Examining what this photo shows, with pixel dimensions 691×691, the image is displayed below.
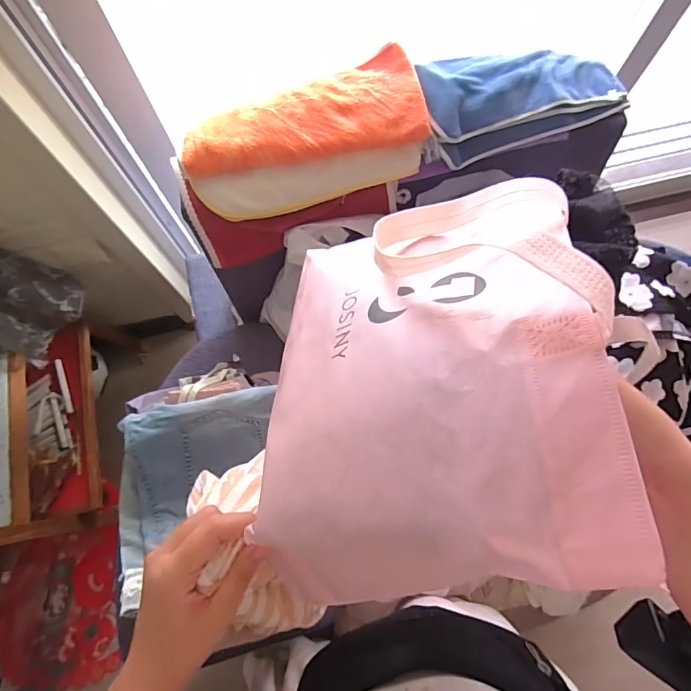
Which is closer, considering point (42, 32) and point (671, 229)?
point (42, 32)

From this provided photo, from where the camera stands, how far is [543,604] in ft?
2.603

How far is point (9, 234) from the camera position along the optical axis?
85.6 cm

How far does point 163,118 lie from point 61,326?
1.734 ft

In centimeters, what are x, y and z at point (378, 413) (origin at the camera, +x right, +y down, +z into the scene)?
(1.8, 3.8, 24.5)

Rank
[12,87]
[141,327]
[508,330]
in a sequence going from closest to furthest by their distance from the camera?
[508,330]
[12,87]
[141,327]

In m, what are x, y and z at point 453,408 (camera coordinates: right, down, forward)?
(0.054, 0.031, 0.218)

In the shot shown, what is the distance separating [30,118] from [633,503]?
0.859 metres

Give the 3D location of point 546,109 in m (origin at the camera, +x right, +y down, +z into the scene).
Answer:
(0.311, -0.365, 0.678)

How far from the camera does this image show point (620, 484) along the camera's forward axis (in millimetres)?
177

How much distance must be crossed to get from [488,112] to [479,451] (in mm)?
652

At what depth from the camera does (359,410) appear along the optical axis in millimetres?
255

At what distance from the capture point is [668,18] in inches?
31.63

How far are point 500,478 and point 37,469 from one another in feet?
3.500

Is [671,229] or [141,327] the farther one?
[671,229]

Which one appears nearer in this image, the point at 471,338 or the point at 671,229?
the point at 471,338

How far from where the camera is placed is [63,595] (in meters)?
1.176

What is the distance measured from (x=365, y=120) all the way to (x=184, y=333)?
96.1 cm

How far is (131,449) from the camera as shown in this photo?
24.35 inches

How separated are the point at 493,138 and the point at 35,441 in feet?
3.758

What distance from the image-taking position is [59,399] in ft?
3.467

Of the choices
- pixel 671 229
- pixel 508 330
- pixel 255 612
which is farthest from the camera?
pixel 671 229

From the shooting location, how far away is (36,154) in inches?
27.46
